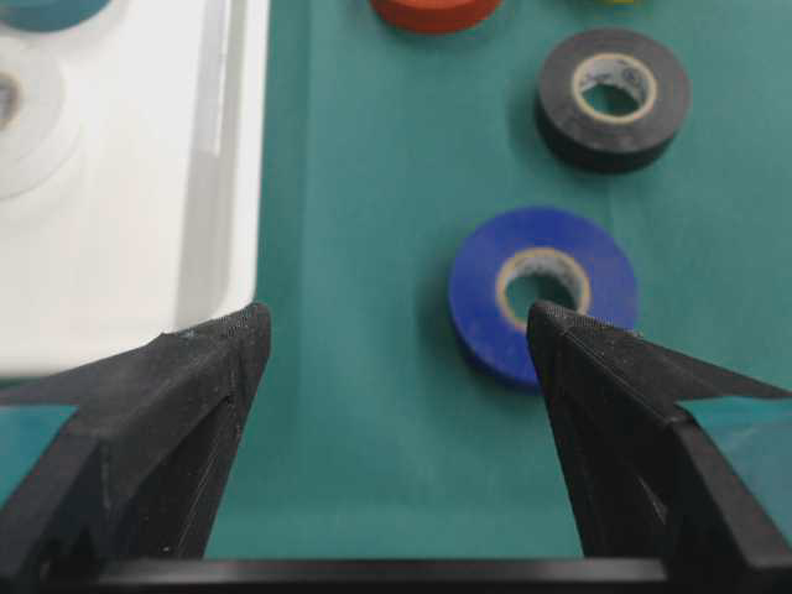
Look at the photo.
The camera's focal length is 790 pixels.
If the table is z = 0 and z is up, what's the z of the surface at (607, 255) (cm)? 1.8 cm.
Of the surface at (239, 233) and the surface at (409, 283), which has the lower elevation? The surface at (409, 283).
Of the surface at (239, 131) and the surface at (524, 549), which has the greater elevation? The surface at (239, 131).
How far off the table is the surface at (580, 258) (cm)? 1.8 cm.
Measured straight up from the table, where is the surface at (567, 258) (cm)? 1.8 cm.
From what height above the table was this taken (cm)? 30.8 cm.
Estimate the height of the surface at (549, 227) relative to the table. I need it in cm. 1.8 cm.
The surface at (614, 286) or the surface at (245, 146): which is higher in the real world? The surface at (245, 146).
